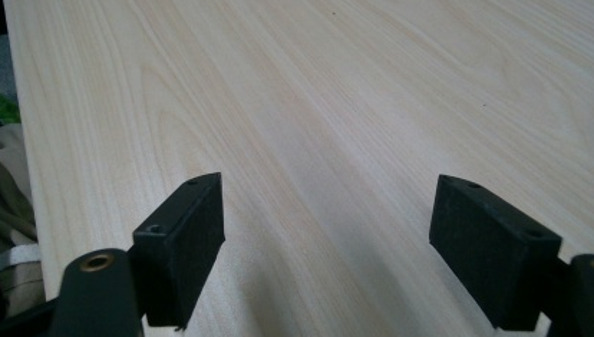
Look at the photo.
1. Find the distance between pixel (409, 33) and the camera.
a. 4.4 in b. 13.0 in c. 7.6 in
c. 7.6 in
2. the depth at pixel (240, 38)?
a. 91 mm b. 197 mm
b. 197 mm
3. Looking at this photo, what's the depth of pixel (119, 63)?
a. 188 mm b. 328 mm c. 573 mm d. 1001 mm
a. 188 mm
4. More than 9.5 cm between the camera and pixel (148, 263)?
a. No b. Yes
a. No
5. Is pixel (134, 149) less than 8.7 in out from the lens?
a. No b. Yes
b. Yes
